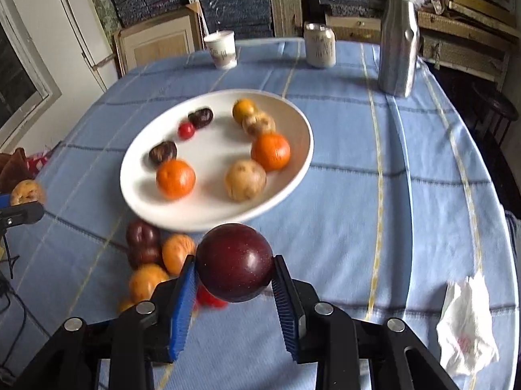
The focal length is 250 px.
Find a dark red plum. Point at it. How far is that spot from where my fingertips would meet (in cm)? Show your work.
Where the fingertips would meet: pixel (238, 267), depth ≈ 12.9 cm
Dark red plum: pixel (234, 262), depth ≈ 10.4 cm
Forward = object depth − fingertip depth = 10.4 − 12.9 = -2.5 cm
Right of the fingertips ≈ -0.2 cm
Down from the fingertips ≈ -1.0 cm
Distance = √(forward² + right² + down²) = √((-2.5)² + (-0.2)² + (-1.0)²) = 2.7 cm
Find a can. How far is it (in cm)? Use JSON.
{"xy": [319, 45], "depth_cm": 40.7}
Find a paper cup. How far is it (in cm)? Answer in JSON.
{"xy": [221, 49], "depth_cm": 49.1}
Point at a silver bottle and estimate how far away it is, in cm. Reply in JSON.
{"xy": [398, 43], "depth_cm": 28.1}
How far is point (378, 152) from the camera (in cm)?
28.7
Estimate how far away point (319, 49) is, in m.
0.41
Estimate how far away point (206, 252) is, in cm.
11.1
